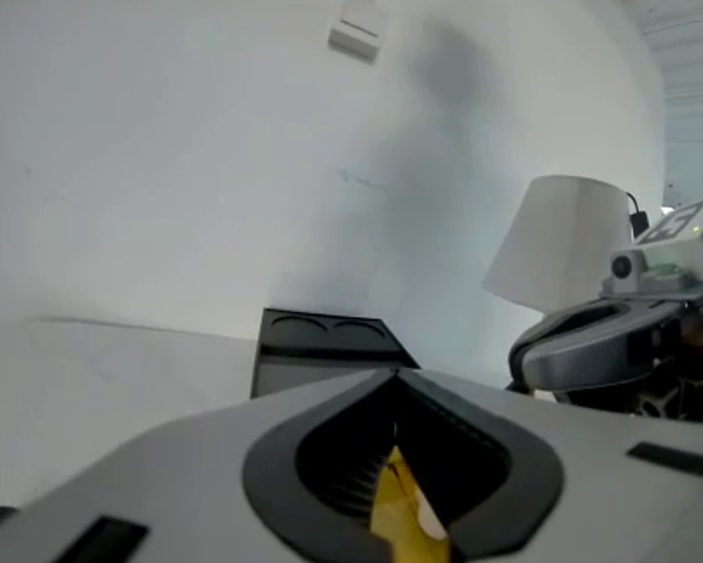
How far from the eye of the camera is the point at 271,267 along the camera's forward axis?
44.1cm

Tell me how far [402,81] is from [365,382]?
51.6cm

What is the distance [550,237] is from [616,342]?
0.668 feet

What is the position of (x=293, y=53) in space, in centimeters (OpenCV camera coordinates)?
(-11.1, -37.6, 34.3)

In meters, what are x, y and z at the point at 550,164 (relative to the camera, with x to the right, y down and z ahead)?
(0.542, -0.311, 0.548)

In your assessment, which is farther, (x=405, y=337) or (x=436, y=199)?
(x=405, y=337)

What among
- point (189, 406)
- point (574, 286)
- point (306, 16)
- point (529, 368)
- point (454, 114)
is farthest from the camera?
point (454, 114)

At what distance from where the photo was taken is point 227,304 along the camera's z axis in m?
0.44

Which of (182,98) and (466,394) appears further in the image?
(182,98)

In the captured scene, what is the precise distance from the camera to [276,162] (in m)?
0.40

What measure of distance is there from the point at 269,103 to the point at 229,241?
23.2cm

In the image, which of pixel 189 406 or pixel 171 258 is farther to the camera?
pixel 171 258

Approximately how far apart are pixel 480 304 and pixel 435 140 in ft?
1.30

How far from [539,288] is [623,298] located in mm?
121

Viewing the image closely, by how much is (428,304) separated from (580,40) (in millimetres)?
1058

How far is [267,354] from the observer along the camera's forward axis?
326 millimetres

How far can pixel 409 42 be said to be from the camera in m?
0.38

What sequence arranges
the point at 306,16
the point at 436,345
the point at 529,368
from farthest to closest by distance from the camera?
the point at 436,345 → the point at 306,16 → the point at 529,368

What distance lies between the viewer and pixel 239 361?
0.40 m

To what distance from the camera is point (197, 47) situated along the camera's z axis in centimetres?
30.3

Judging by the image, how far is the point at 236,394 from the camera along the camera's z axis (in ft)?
1.09

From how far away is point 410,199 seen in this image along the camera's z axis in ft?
1.55

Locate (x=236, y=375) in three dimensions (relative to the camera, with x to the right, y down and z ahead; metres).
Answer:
(-0.166, 0.137, 0.369)
